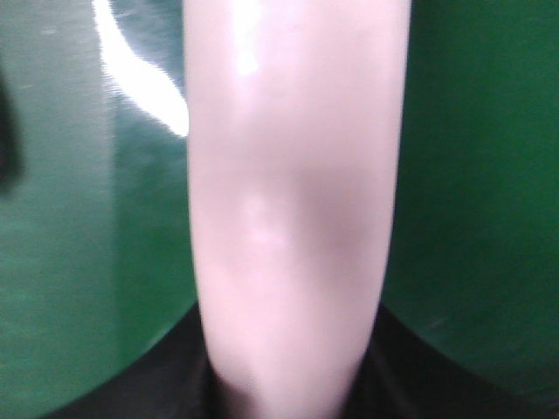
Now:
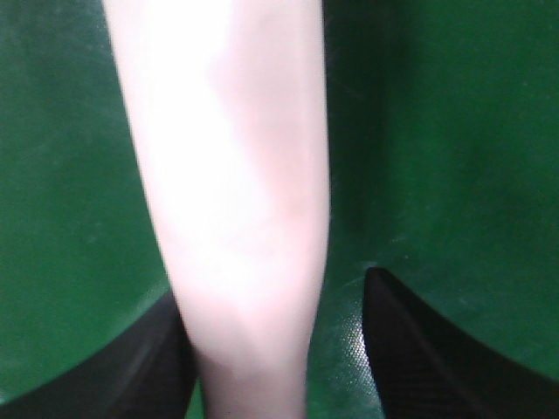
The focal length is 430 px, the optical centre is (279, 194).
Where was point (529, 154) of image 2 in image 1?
[509, 132]
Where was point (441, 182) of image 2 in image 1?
[457, 155]
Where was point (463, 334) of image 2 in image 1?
on the gripper
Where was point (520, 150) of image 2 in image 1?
[502, 129]
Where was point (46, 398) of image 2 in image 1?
on the gripper
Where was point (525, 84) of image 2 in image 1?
[499, 88]
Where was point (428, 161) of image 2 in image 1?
[447, 143]
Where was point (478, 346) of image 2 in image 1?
on the gripper
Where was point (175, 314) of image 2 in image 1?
on the gripper
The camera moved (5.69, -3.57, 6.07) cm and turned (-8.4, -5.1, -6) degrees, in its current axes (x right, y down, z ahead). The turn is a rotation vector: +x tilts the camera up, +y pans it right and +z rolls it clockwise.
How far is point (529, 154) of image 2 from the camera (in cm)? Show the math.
In image 1: (509, 132)
Lens distortion: small
Without the rotation = (509, 132) rotated by (8.4, 5.1, 6) degrees = (578, 89)
Parallax in y = 89 - 154 = -65 px
Pixels from centre = 89 - 194 = -105 px
Depth = (focal length * move down - pixels from centre * move ahead) / parallax = (430 * (-3.57) - (-105) * 6.07) / (-65) = (-1535.1 - (-637.35)) / (-65) = -897.75 / (-65) = 13.8 cm
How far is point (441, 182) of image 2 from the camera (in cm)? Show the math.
In image 1: (457, 155)
Lens distortion: small
Without the rotation = (457, 155) rotated by (8.4, 5.1, 6) degrees = (515, 109)
Parallax in x = 515 - 441 = 74 px
Pixels from centre = 515 - 279 = 236 px
Depth = (focal length * move right - pixels from centre * move ahead) / parallax = (430 * 5.69 - 236 * 6.07) / 74 = (2446.7 - 1432.52) / 74 = 1014.18 / 74 = 13.7 cm
